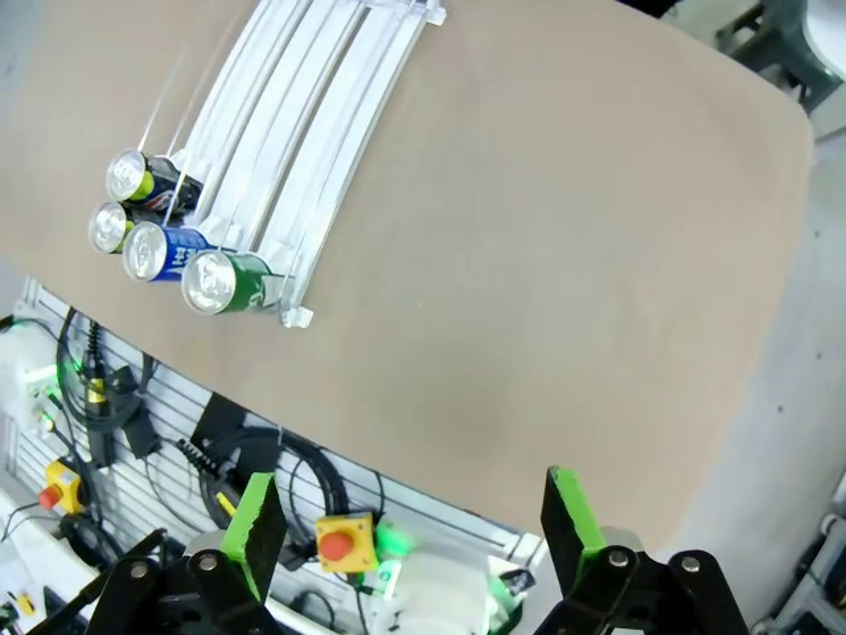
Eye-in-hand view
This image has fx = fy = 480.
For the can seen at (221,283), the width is 5 cm.
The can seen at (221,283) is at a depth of 36 cm.
